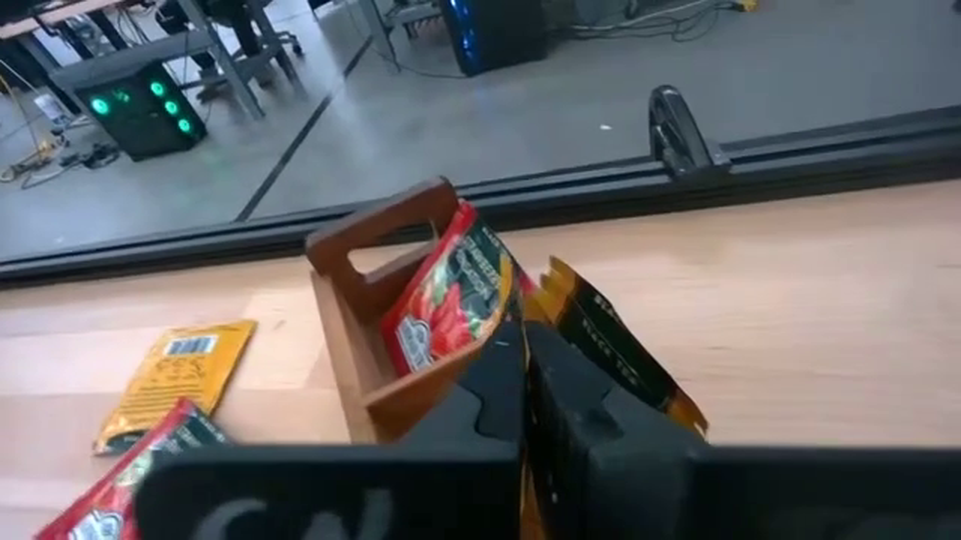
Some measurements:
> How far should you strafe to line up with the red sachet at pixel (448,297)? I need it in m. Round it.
Left: 0.02 metres.
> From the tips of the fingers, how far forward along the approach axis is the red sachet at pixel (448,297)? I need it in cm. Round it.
8 centimetres.
